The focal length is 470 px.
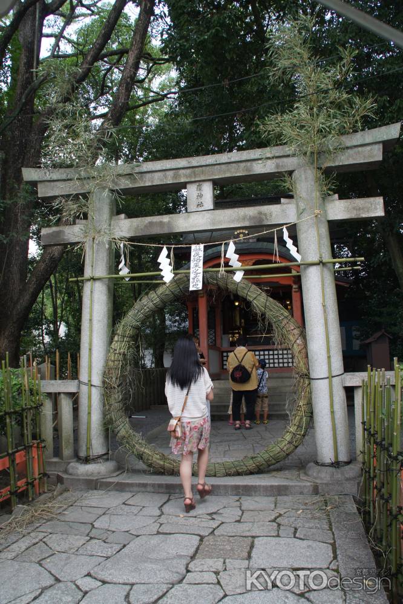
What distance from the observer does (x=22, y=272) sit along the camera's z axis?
400 inches

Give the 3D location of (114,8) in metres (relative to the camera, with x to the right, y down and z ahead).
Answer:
(-2.11, -7.09, 11.37)

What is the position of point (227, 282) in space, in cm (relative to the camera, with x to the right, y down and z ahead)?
(34, -25, 617)

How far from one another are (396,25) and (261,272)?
6.93 meters

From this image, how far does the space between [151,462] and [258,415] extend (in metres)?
4.37

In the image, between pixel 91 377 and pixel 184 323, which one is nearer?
pixel 91 377

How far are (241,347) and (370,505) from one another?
4344 millimetres

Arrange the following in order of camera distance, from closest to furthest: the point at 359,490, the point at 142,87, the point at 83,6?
the point at 359,490, the point at 83,6, the point at 142,87

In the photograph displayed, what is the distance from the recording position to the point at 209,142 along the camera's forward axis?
1178cm

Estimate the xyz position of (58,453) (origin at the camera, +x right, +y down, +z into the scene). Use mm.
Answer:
(-2088, 2230, 6910)

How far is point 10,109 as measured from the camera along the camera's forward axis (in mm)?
10961

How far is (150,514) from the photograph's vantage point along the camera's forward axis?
4797mm

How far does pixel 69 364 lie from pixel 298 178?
4.50 m

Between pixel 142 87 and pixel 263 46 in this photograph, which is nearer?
pixel 263 46

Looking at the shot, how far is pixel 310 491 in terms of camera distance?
5.25 meters

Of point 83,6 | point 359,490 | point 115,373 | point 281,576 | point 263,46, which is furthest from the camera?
point 83,6

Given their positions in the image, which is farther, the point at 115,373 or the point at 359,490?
the point at 115,373

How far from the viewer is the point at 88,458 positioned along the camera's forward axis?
6.07 meters

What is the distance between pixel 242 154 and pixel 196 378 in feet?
9.77

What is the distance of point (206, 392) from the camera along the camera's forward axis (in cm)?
497

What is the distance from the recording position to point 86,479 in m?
5.80

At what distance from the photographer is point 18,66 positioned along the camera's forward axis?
1159 cm

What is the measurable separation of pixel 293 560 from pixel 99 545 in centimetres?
165
